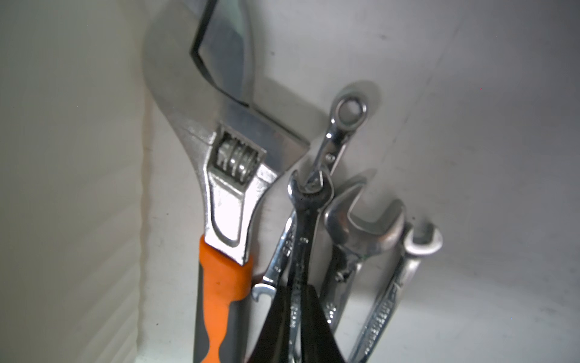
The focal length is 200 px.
Question: I want to know how far the adjustable wrench at (226, 194) is from the camera.
Answer: About 7.2 cm

Question: I want to know how far the broad open-ended spanner at (361, 243) is from the camera.
Answer: About 7.6 cm

Question: I want to know how far the slim steel wrench at (309, 201) is from the camera.
Answer: About 7.6 cm

Question: In camera terms, does the TCP go up or down to point at the slim steel wrench at (309, 201)?
Answer: Up

Question: Operator question: how far should I jog the arm left/right and up/down to center on the adjustable wrench at (226, 194)?
Answer: Left: 2.3 cm; up: 5.1 cm

Question: From the wrist cam's point of view, where is the broad open-ended spanner at (361, 243) relative to the gripper's aim, horizontally and vertically?
Answer: Right: 2.7 cm; up: 3.4 cm

Question: How far do I need to slide sideways to line up with the slim steel wrench at (309, 201)?
Answer: Right: 0.7 cm

